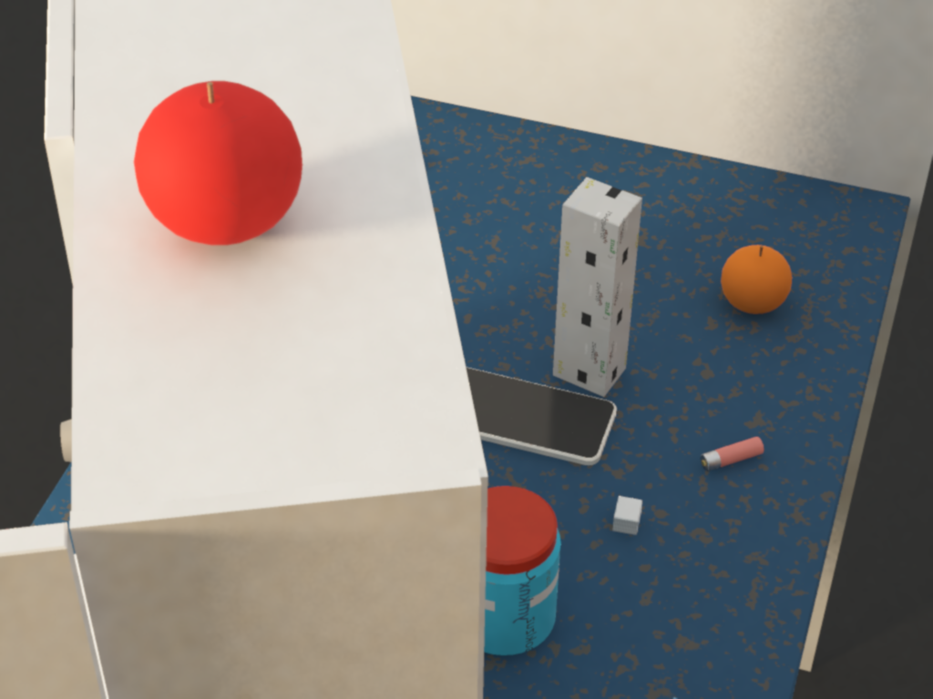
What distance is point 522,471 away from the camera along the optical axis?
4.806 ft

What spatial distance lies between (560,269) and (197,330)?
2.126ft

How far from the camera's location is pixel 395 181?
36.02 inches

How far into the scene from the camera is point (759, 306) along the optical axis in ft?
5.14

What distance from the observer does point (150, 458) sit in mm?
784

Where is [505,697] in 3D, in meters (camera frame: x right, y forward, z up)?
(0.028, 1.313, -0.248)

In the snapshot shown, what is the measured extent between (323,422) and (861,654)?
1.58 metres

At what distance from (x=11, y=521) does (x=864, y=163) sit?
1243 mm

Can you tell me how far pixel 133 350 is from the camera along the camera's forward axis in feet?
2.72

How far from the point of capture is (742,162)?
1.74 m

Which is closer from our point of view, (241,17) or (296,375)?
(296,375)

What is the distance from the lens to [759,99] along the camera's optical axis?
5.530 feet

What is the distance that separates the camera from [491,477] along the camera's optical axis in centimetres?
146.0

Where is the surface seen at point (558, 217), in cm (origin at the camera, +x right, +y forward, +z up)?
(8.4, 168.3, 12.1)

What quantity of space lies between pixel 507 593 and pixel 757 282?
417mm

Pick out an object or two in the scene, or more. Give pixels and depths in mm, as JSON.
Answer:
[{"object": "jar", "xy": [519, 571], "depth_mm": 1270}, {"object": "battery", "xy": [732, 453], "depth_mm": 1462}]

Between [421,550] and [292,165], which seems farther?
[292,165]

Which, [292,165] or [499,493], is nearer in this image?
[292,165]
